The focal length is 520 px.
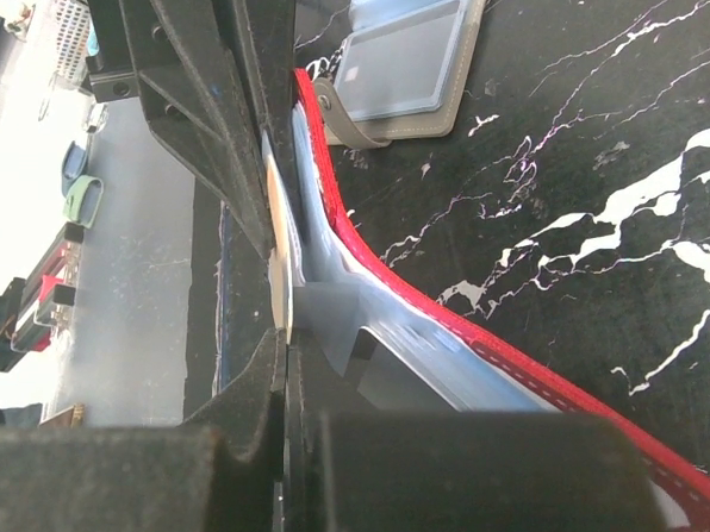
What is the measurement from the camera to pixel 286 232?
139 mm

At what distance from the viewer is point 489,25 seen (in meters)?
0.264

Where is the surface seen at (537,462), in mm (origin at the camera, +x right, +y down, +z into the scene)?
(11, 12, 33)

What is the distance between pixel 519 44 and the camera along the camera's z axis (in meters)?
0.247

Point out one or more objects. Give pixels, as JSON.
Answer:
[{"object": "thin pale credit card", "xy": [274, 267]}]

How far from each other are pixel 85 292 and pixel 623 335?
2.295 feet

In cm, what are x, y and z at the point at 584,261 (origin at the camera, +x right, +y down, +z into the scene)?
(8.3, -0.2, 19.9)

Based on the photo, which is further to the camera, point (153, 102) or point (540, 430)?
point (153, 102)

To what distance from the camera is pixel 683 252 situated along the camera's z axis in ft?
0.581

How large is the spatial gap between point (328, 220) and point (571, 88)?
0.144m

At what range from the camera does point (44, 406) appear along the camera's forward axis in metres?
0.706

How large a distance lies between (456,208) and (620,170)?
0.229 ft

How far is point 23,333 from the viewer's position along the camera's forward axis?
83.8cm

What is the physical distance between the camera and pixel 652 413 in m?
0.171

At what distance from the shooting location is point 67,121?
81.8 centimetres

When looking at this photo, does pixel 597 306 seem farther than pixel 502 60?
No

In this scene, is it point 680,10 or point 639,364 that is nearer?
point 639,364

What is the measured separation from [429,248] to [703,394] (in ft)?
0.403
